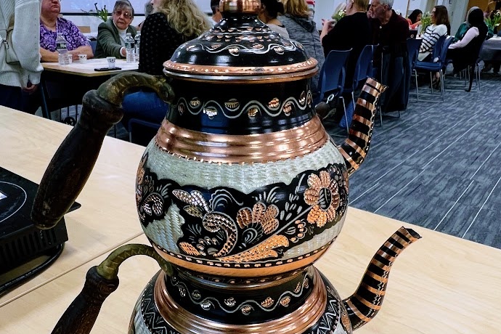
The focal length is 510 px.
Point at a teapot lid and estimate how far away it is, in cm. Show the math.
Position in the image: (241, 50)
Edges: (177, 49), (316, 62)
Span in pixels = √((316 - 177)² + (62 - 49)²) = 140 px
Physical span ≈ 9.7 cm
Depth = focal length × physical span / span in pixels = 510 × 9.7 / 140 = 35.3 cm
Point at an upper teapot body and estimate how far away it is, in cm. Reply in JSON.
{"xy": [241, 155], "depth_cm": 34.8}
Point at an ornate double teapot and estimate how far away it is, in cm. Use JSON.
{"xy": [229, 243], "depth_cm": 34.2}
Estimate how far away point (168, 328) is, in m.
0.39
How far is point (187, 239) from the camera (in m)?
0.35
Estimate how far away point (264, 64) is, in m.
0.34
